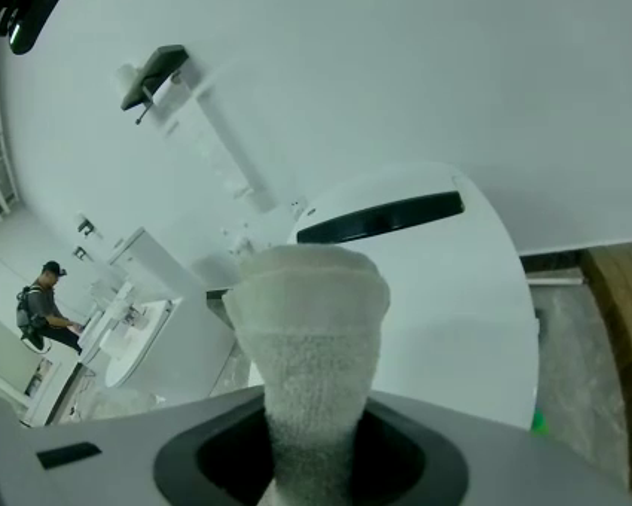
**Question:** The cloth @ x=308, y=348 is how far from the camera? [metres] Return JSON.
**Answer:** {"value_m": 0.069}

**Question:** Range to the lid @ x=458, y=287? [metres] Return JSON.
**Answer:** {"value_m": 0.245}

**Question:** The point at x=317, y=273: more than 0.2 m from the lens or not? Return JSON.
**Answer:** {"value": false}

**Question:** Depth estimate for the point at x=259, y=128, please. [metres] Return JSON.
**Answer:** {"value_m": 0.619}

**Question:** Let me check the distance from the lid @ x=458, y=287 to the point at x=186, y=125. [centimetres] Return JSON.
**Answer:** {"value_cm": 79.6}

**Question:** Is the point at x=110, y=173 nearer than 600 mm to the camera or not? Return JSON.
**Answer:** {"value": false}

